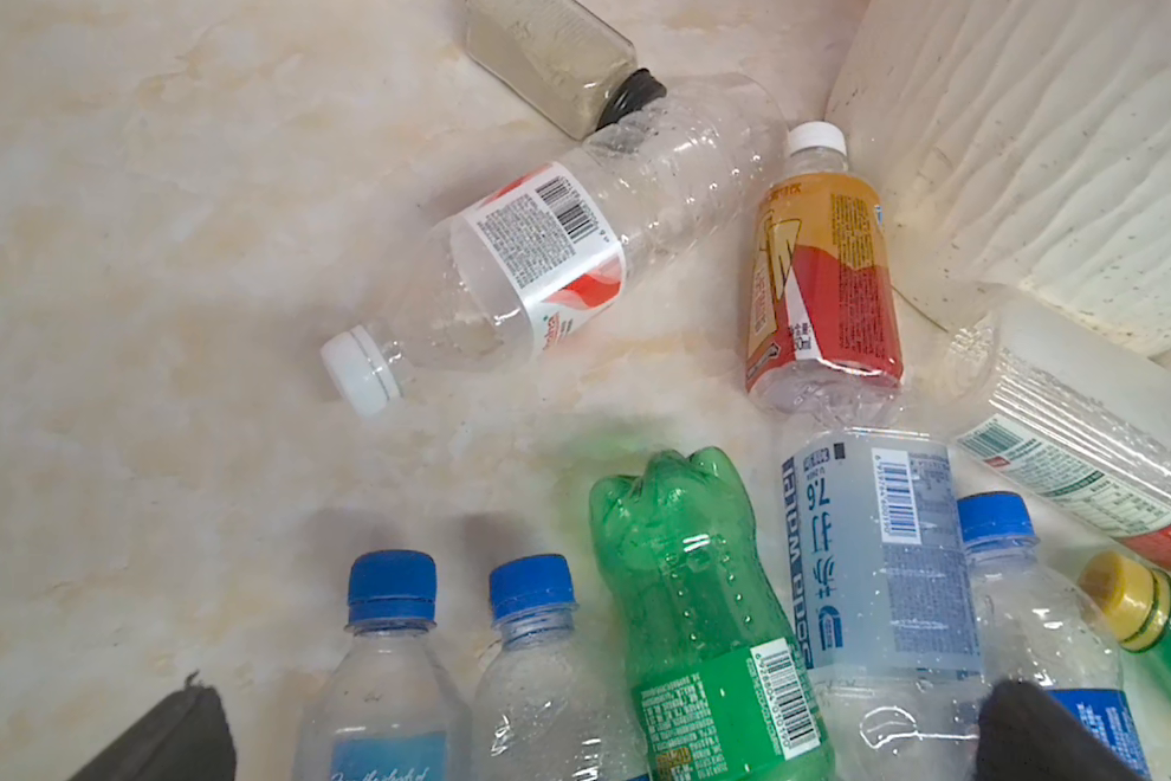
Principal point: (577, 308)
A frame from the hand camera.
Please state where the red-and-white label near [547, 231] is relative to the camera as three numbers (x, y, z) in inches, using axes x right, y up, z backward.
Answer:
(-0.7, 0.9, -12.4)
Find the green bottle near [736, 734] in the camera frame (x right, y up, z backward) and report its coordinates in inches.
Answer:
(1.8, -5.1, -9.7)
